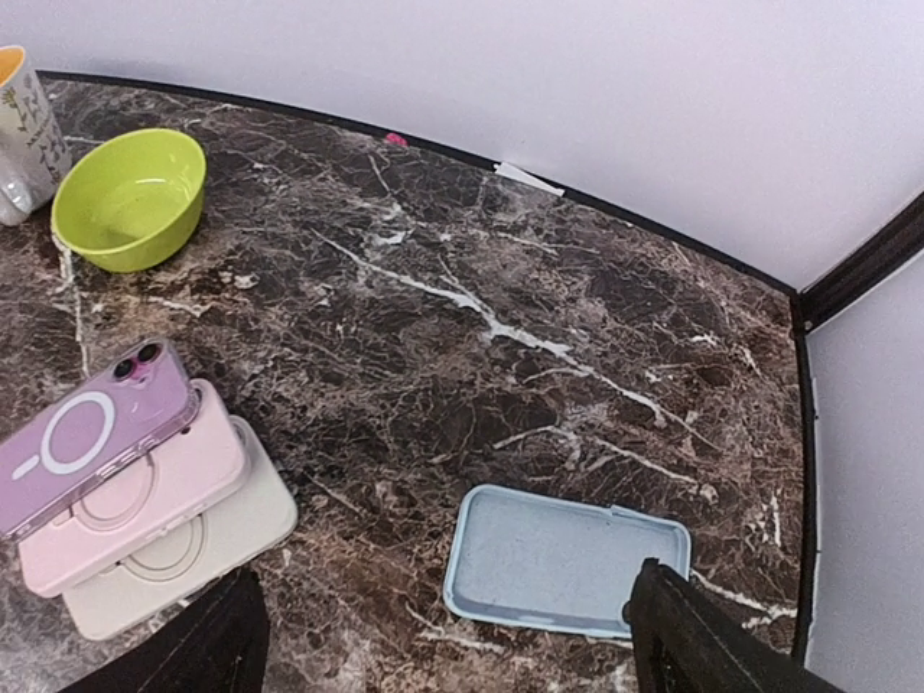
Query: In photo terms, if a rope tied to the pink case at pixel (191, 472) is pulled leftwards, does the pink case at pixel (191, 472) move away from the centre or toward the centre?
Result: away from the centre
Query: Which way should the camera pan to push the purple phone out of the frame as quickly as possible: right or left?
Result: right
